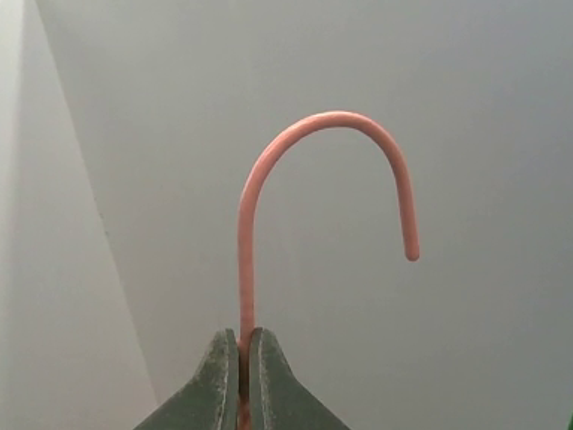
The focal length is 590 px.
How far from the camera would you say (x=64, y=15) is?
95.5 cm

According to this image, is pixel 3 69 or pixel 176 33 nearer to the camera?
pixel 176 33

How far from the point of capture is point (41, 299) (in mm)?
931

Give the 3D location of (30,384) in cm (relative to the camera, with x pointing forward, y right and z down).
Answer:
(89.9, -41.2, 27.2)

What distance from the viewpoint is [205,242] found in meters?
0.915

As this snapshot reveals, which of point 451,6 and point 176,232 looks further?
point 176,232

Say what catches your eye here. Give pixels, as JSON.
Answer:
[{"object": "pink hanger", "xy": [245, 224]}]

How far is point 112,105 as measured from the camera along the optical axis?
37.32 inches

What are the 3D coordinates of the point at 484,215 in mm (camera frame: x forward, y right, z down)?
(675, 222, 2)

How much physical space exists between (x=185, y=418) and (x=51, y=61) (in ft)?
3.362

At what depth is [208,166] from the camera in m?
0.873

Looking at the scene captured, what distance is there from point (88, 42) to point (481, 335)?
729 mm

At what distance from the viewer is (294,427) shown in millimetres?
83

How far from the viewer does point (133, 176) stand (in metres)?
0.965

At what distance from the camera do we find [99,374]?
999mm

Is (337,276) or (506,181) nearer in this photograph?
(506,181)

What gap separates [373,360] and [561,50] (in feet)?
1.436

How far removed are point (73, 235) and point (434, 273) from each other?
60.9 cm
